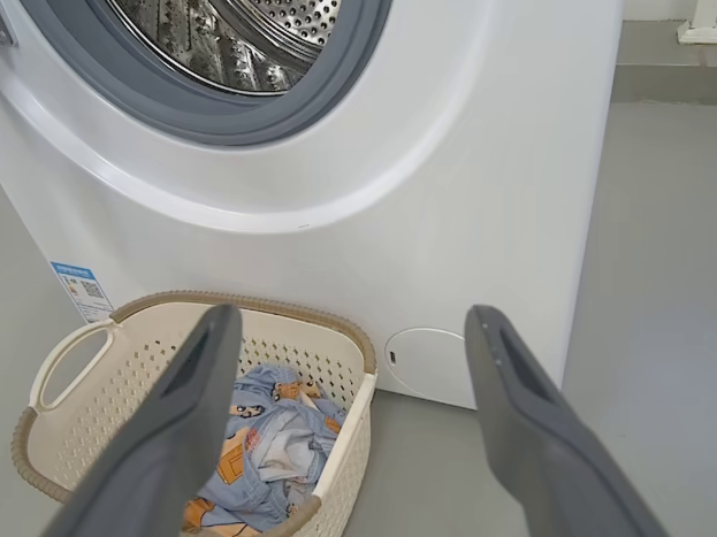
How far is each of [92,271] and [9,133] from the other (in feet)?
0.574

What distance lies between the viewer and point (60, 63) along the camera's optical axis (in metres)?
0.460

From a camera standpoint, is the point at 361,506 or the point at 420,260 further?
the point at 361,506

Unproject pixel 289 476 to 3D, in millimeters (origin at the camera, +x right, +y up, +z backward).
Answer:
(-56, -166, -467)

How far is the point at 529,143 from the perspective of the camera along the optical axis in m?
0.351

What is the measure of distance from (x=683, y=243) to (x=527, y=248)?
0.434m

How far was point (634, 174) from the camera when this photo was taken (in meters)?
0.855

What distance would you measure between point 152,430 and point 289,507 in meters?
0.424

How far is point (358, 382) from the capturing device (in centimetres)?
52.3

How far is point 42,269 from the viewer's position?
0.860 meters

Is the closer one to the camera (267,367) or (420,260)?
(420,260)

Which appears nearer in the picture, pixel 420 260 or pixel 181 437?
pixel 181 437

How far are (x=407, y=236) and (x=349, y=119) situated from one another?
0.099 metres

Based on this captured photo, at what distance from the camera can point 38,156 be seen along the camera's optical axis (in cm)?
52.6

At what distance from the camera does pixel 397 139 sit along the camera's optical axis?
0.398m

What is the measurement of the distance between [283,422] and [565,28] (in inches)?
14.69

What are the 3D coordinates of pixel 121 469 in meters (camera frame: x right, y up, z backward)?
(-0.026, -0.022, -0.063)

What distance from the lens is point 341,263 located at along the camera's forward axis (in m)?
0.480

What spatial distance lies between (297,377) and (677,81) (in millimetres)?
837

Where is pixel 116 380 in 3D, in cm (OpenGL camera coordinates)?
(-23.5, -10.9, -55.3)

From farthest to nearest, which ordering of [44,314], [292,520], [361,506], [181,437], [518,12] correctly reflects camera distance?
1. [44,314]
2. [361,506]
3. [292,520]
4. [518,12]
5. [181,437]

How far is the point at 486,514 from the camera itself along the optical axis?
0.502m

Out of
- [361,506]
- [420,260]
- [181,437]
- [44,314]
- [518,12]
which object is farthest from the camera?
[44,314]
